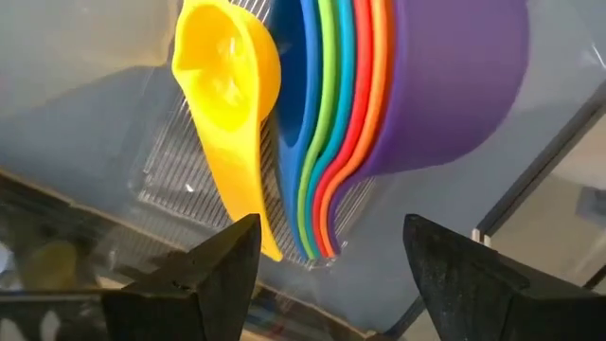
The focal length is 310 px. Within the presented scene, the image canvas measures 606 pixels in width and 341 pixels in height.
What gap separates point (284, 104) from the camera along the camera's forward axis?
5.32 inches

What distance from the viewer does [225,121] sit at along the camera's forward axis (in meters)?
0.135

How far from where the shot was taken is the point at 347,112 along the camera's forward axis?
10.2cm

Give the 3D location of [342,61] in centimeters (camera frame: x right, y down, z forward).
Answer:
(1.1, -3.5, 9.4)

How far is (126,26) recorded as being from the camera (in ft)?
0.452

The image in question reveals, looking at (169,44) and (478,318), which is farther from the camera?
(169,44)

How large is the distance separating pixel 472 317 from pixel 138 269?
7.50 inches

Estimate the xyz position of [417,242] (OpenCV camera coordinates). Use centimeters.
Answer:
(3.4, 2.1, 9.4)

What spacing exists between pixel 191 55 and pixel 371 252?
0.483 ft

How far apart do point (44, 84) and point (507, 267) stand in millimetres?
197

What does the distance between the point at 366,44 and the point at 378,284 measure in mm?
163

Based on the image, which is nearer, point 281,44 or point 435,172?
point 281,44

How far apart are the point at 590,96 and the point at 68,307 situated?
228 millimetres

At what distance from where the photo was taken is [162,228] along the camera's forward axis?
0.181 meters

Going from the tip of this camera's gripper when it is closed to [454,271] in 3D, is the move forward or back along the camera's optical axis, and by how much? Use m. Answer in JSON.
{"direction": "back", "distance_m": 0.034}

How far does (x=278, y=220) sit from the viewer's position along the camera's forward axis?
17.1 centimetres

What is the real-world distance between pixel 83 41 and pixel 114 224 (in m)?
0.099

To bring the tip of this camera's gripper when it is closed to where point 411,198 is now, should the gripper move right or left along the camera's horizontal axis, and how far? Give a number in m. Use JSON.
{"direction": "right", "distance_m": 0.052}

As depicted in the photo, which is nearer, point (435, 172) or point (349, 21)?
point (349, 21)

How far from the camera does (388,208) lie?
0.179 metres

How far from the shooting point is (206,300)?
0.062 meters

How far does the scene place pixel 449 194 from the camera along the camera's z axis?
0.182m

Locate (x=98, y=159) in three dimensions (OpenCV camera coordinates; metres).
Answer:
(-0.110, -0.008, 0.162)

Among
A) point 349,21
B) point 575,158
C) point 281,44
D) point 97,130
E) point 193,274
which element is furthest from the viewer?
point 575,158

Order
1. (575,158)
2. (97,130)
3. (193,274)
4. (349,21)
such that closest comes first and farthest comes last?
(193,274) < (349,21) < (97,130) < (575,158)

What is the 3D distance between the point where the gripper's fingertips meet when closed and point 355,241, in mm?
83

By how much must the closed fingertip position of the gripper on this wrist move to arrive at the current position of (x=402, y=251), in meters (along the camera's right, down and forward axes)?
(0.051, 0.029, 0.083)
